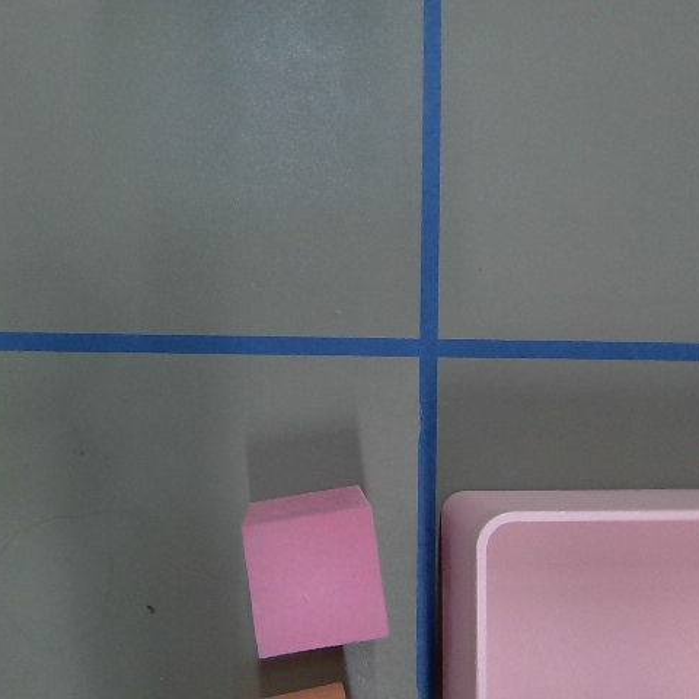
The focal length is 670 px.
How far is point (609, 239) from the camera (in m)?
0.371
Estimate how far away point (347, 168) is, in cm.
36.8
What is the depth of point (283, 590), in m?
0.291
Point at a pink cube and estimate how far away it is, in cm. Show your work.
Position in the image: (309, 545)
Edge pixels: (249, 580), (379, 562)
Span in the image = sqrt((379 - 249)^2 + (580 - 562)^2) = 131 px
Real span ≈ 5.7 cm
Depth = focal length * real span / span in the image = 670 * 5.7 / 131 = 29.2 cm
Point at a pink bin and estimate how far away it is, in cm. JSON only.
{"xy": [597, 593], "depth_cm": 36.6}
